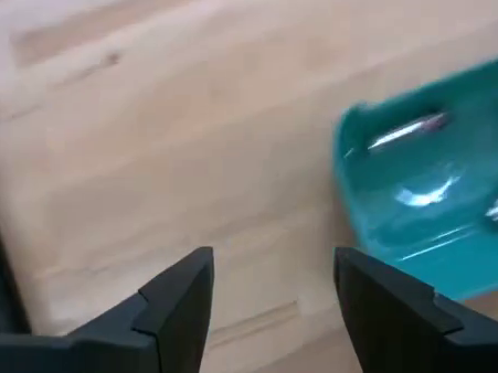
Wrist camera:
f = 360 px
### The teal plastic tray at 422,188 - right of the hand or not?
Yes

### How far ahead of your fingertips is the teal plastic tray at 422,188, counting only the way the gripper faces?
Around 12.0 cm

